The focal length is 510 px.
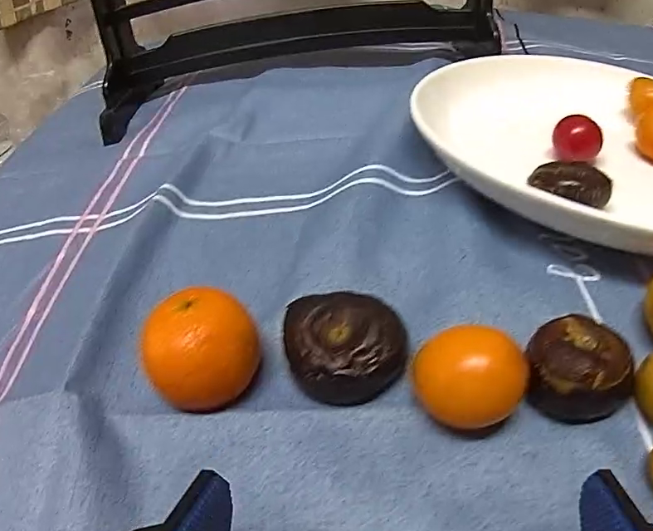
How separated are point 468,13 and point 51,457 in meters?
0.462

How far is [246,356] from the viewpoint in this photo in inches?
6.97

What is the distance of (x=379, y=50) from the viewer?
50.0 centimetres

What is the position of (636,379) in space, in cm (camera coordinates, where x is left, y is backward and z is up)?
(-10.9, -15.3, -3.8)

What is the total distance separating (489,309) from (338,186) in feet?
0.394

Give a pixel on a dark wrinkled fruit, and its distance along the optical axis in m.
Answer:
(343, 346), 0.174 m

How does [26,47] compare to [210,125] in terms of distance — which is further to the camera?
[26,47]

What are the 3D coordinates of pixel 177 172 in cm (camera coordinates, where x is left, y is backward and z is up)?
(9.6, -31.6, 6.1)

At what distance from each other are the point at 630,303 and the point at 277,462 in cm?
16.2

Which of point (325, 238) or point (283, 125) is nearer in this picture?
point (325, 238)

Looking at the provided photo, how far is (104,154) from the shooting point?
0.384 meters

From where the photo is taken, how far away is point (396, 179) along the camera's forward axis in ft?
0.919

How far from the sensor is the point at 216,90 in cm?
44.6

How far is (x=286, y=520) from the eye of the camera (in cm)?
14.5

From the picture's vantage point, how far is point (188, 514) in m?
0.090

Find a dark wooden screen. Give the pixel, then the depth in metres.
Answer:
(280, 14), 0.432 metres

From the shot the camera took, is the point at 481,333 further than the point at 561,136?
No

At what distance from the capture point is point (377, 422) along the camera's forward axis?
170mm

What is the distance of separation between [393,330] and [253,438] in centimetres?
6.2
